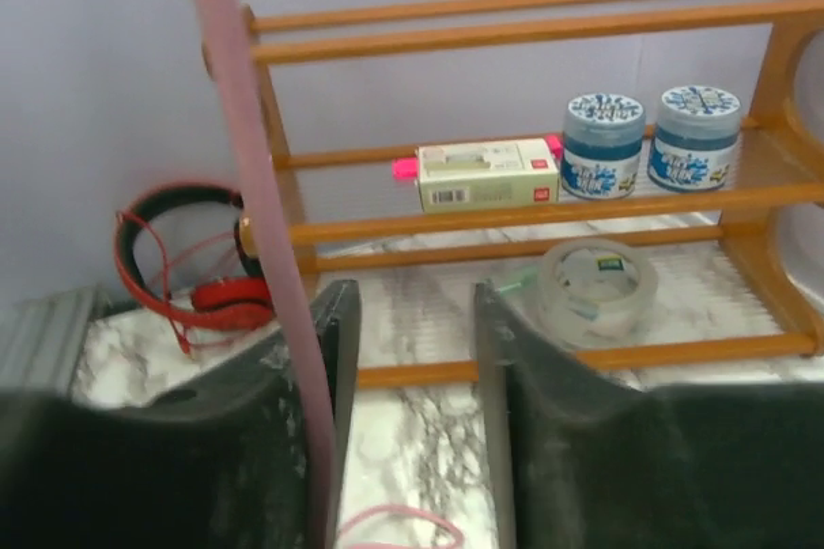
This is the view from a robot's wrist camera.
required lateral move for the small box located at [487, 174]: right
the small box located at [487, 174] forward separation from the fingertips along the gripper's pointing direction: 0.225 m
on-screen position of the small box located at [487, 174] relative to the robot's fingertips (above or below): above
